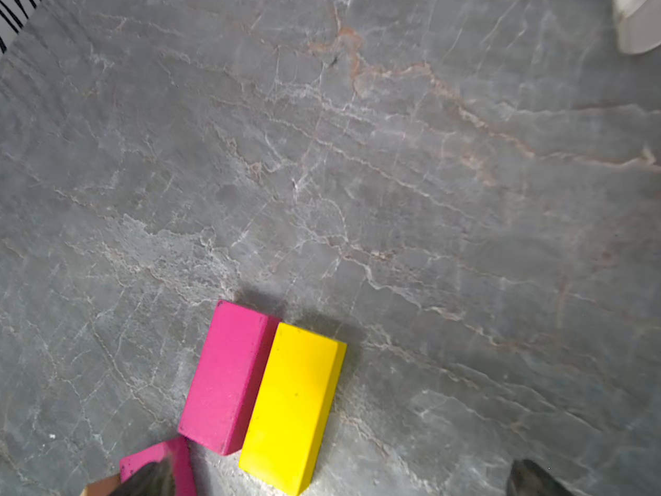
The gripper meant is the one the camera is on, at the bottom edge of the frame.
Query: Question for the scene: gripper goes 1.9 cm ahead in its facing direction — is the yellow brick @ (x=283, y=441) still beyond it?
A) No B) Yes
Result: B) Yes
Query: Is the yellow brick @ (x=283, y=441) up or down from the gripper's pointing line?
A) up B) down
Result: B) down
